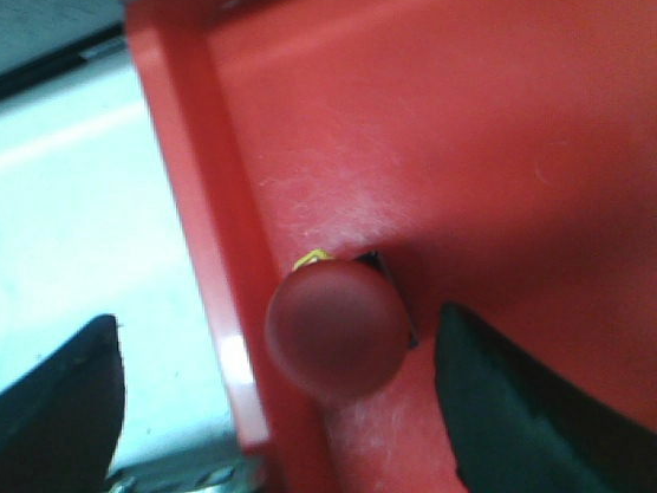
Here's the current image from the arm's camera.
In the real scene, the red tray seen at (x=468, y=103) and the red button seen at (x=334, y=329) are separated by 0.12 metres, point to point.
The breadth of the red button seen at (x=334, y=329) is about 0.04 metres.
